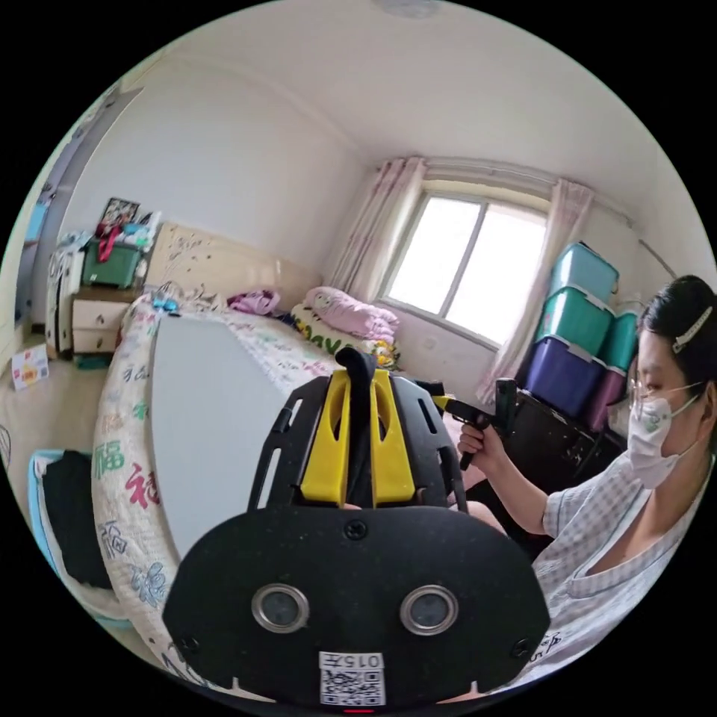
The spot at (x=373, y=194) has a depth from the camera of 226 cm.
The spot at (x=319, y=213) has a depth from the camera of 237 cm.
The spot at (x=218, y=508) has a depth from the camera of 29 cm.
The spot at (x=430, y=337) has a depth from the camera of 201 cm.
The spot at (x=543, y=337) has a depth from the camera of 103 cm.
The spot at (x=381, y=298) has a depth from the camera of 245 cm.
